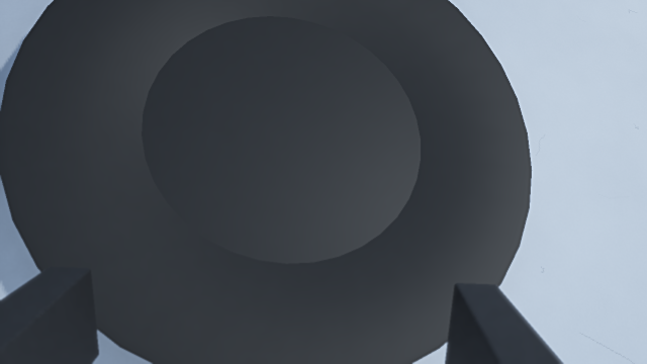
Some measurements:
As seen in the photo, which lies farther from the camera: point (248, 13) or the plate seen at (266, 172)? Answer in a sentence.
My answer is point (248, 13).
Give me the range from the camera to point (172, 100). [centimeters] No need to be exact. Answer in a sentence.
It's about 18 cm away.
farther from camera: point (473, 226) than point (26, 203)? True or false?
true
